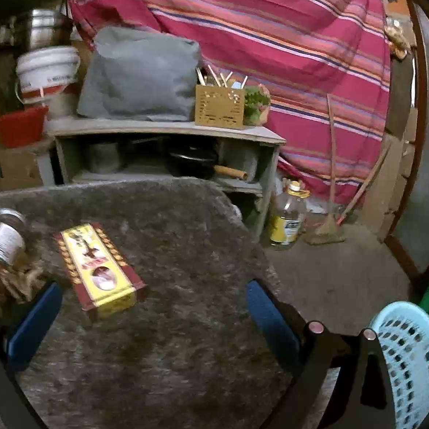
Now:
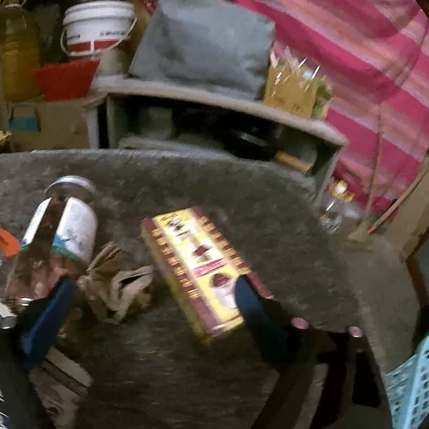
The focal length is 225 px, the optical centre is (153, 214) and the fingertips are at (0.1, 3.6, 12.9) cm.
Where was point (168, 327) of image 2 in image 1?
[65, 309]
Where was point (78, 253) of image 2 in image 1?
[5, 258]
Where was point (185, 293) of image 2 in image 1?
[72, 281]
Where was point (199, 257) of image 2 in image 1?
[88, 257]
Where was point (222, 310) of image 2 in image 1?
[97, 292]
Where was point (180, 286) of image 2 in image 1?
[71, 277]
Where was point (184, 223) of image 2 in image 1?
[84, 234]
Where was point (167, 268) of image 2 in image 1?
[66, 266]
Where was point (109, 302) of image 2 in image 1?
[20, 288]
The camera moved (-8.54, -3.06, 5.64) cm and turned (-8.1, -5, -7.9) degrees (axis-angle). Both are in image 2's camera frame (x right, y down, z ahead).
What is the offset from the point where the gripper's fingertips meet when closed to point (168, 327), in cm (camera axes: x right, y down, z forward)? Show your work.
In image 1: (65, 309)
Lens distortion: too large to triangulate
Estimated depth: about 14.8 cm
Right of the camera: about 1.1 cm
Down from the camera: about 8.2 cm
From the fingertips = (right, down, depth) - fingertips = (1.1, 8.2, 14.8) - (0.1, 3.6, 12.9) = (1.0, 4.6, 1.9) cm
Between the fingers? no
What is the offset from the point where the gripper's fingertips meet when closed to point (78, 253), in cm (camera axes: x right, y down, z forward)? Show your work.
In image 1: (5, 258)
Lens distortion: too large to triangulate
Estimated depth: about 15.1 cm
Right of the camera: about -5.2 cm
Down from the camera: about 2.8 cm
From the fingertips = (right, down, depth) - fingertips = (-5.2, 2.8, 15.1) - (0.1, 3.6, 12.9) = (-5.3, -0.8, 2.2) cm
Between the fingers? no
